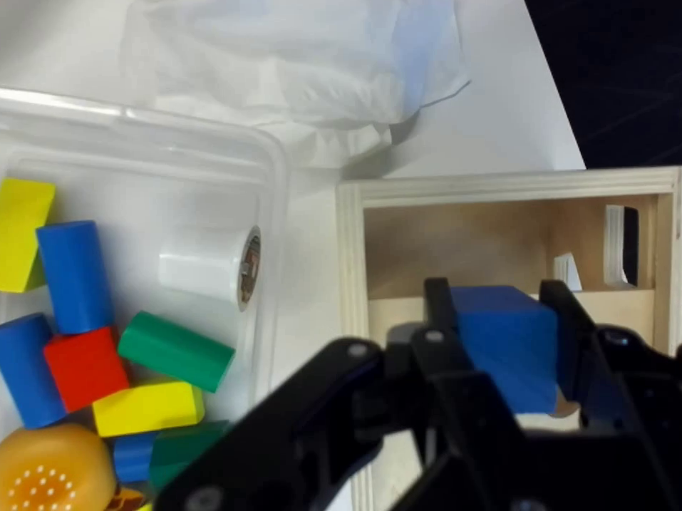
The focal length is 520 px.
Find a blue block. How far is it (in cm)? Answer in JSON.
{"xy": [18, 338], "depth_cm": 29.2}
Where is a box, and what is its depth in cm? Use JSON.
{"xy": [477, 230], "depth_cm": 33.9}
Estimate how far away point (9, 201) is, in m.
0.301
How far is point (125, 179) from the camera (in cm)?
31.6
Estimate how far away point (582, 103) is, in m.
1.156
